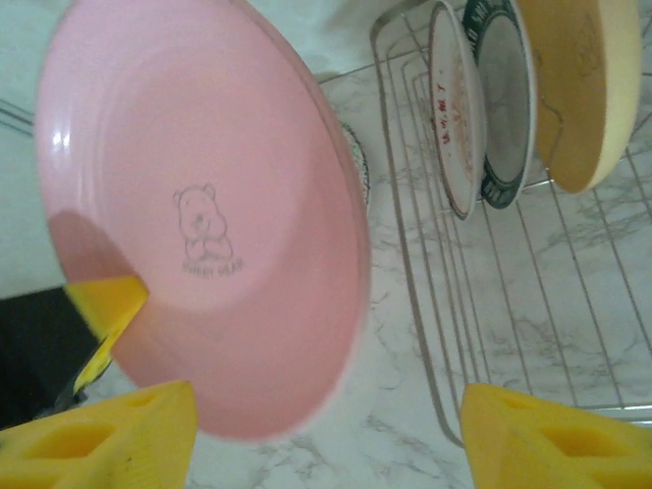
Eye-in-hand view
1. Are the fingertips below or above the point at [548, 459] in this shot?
In the shot, the fingertips are above the point at [548, 459].
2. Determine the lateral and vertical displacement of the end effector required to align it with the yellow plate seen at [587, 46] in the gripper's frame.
Move the gripper 15.0 centimeters right and 8.2 centimeters up.
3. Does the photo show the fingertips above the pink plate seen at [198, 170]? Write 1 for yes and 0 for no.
0.
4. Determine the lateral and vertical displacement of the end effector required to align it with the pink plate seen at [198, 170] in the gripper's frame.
Move the gripper 5.9 centimeters left and 2.8 centimeters up.
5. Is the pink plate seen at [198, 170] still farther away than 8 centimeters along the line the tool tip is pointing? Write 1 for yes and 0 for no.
1
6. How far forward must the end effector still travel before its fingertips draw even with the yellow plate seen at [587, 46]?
19.2 centimeters more.
